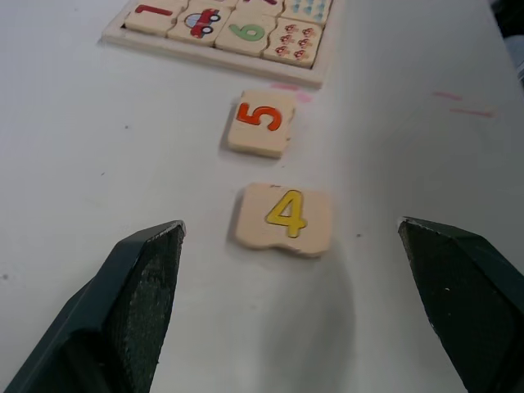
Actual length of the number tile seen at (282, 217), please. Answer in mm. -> That's around 36 millimeters.
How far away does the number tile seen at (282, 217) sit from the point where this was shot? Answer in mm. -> Roughly 125 millimeters.
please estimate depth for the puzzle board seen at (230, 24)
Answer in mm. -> 184 millimeters, roughly.
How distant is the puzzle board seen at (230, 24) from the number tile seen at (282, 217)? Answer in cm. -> About 12.5 centimeters.
